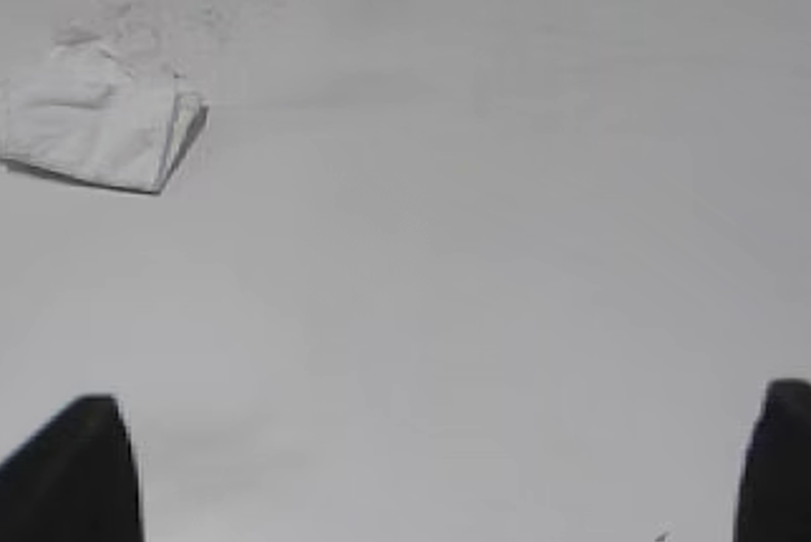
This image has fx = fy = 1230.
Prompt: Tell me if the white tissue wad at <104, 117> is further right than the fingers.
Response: No

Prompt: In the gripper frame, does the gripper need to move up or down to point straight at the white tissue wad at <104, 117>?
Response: down

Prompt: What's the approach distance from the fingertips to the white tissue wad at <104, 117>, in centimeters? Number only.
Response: 30.6

